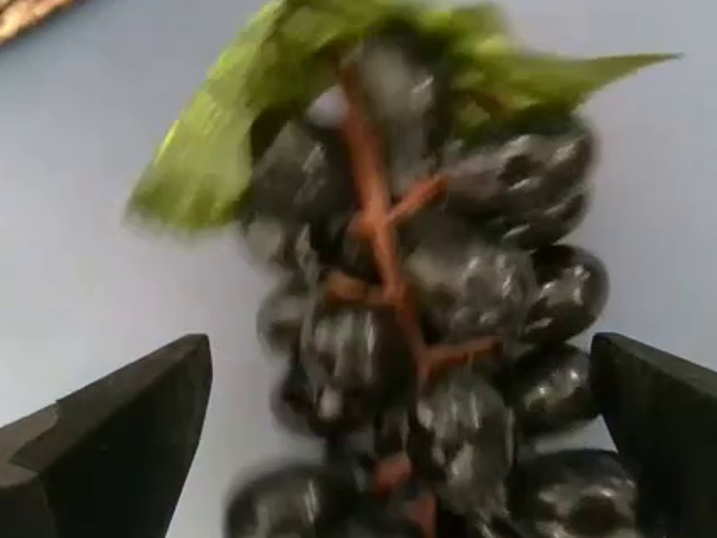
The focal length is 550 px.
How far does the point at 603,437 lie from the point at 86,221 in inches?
5.14

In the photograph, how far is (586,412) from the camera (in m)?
0.095

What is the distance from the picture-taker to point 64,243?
137 mm

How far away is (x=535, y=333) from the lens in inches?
3.68

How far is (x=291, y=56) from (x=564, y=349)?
0.228ft

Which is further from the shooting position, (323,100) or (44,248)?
(44,248)

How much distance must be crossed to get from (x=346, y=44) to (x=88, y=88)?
82 mm

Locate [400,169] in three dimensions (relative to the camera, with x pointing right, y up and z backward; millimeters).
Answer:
(7, 17, -91)

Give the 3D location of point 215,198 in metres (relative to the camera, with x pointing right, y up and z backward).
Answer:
(-0.026, 0.013, -0.097)

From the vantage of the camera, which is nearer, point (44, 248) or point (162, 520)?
point (162, 520)

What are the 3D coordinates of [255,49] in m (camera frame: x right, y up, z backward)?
(-0.017, 0.037, -0.090)

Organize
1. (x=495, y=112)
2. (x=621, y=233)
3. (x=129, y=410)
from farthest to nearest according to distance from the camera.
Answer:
(x=621, y=233) → (x=495, y=112) → (x=129, y=410)

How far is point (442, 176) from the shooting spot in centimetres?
8.8

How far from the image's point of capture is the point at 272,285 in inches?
5.04

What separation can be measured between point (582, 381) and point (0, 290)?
139 mm

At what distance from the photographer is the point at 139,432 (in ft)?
0.257

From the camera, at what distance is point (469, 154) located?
0.284 feet

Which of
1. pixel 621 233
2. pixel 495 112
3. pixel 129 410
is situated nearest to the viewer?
pixel 129 410

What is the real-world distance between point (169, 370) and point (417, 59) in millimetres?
65

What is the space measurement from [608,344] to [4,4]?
16.5 cm

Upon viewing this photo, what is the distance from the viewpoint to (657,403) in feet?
0.280

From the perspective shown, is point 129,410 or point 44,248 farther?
point 44,248

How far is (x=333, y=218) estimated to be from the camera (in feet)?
0.313
